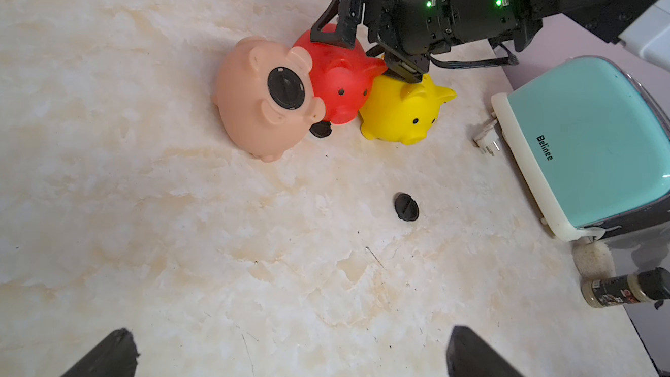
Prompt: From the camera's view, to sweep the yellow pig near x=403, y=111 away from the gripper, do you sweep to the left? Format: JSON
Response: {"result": "no"}

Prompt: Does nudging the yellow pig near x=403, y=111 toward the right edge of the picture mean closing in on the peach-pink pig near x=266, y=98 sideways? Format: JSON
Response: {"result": "no"}

